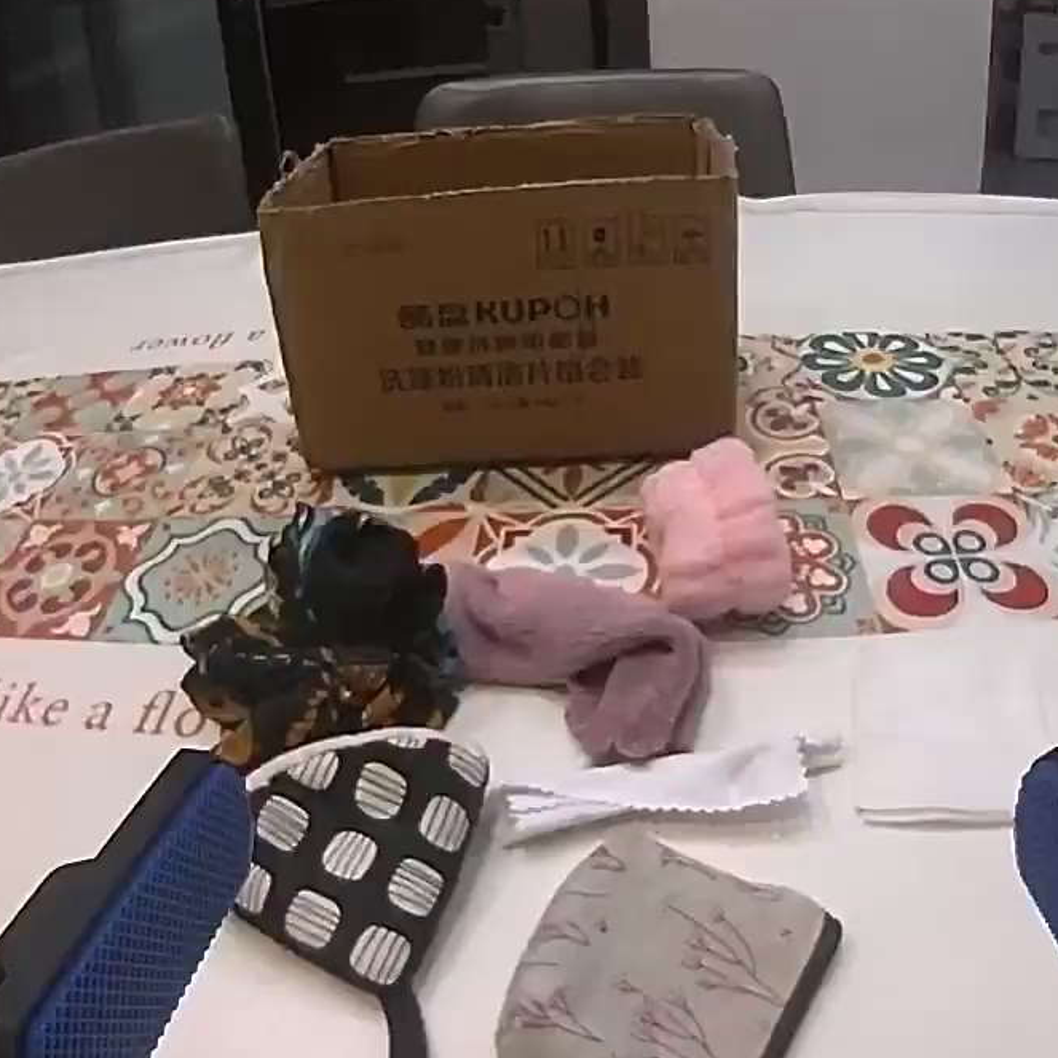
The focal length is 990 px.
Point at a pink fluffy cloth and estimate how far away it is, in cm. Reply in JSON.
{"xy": [718, 554], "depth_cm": 39.4}
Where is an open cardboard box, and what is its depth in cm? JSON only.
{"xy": [508, 319], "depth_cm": 47.5}
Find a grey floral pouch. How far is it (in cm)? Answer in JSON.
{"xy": [667, 990], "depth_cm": 26.0}
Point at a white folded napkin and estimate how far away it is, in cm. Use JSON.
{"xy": [947, 734], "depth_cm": 35.3}
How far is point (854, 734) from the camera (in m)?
0.358
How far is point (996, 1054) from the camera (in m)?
0.246
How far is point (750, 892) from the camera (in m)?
0.291
